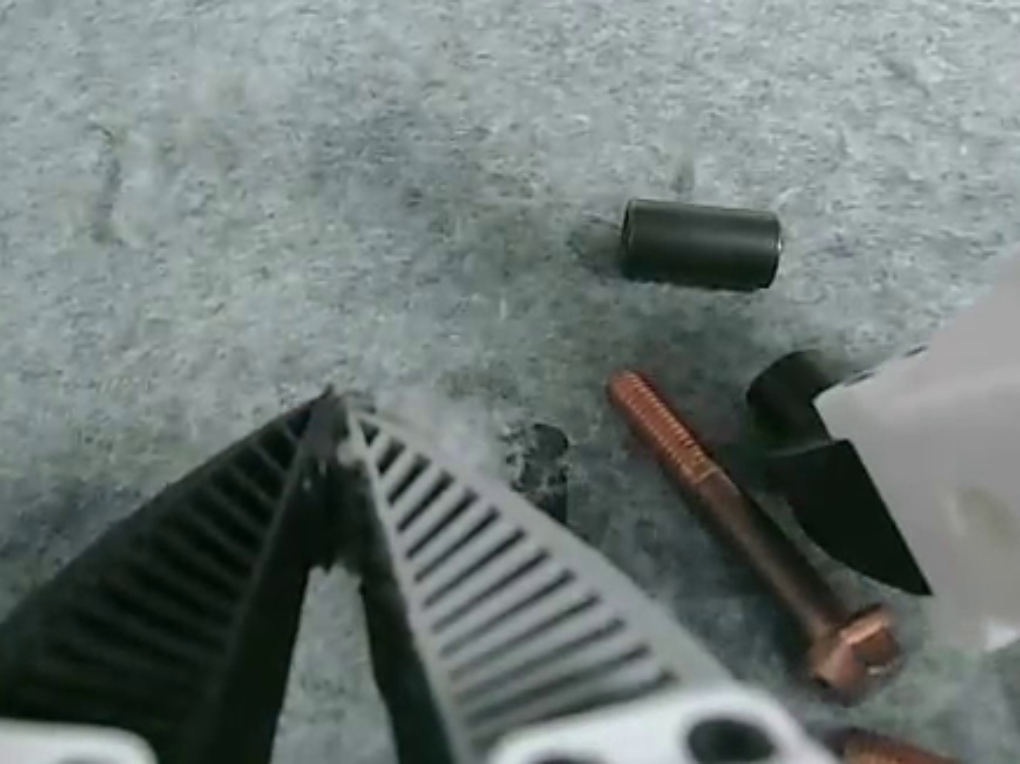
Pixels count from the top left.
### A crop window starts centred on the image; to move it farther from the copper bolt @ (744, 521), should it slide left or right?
left

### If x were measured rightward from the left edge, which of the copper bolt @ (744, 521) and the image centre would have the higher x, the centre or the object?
the object

